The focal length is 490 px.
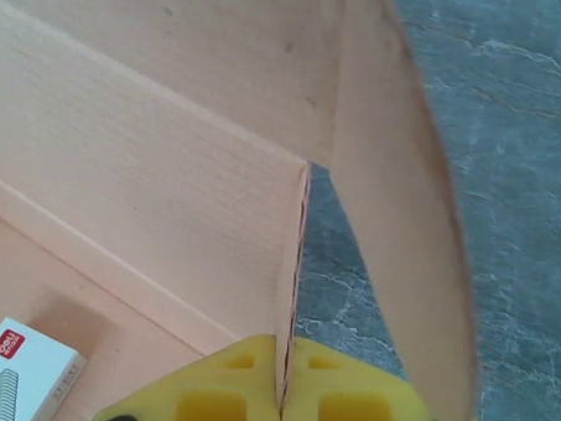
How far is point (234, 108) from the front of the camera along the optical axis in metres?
0.070

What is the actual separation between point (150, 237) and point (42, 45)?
57 mm

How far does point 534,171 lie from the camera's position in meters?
0.213

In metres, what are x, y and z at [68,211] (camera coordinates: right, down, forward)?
(-0.067, 0.000, 0.154)

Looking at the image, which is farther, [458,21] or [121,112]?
[458,21]

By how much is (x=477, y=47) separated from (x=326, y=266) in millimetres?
133

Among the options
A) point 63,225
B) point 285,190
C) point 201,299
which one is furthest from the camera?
point 63,225

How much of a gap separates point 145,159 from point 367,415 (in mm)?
63

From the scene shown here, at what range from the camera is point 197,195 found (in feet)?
0.318

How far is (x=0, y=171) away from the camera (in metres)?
0.164

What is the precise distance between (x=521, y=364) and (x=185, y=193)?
0.158 meters

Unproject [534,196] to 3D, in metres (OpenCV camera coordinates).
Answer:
(0.111, -0.006, 0.209)

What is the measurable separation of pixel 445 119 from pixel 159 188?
0.523ft

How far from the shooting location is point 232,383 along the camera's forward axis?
0.075 metres

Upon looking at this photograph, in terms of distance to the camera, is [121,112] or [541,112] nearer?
[121,112]

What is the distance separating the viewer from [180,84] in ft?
0.240

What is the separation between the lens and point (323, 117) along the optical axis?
0.198ft

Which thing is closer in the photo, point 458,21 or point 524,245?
point 524,245

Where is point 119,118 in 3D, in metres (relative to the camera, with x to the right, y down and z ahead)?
(-0.031, -0.018, 0.092)

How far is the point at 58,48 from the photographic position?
0.087 metres

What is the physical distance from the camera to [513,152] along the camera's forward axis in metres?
0.216

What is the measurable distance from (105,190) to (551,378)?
176 millimetres

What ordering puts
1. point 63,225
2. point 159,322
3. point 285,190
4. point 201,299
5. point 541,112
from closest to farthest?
point 285,190 → point 201,299 → point 63,225 → point 159,322 → point 541,112
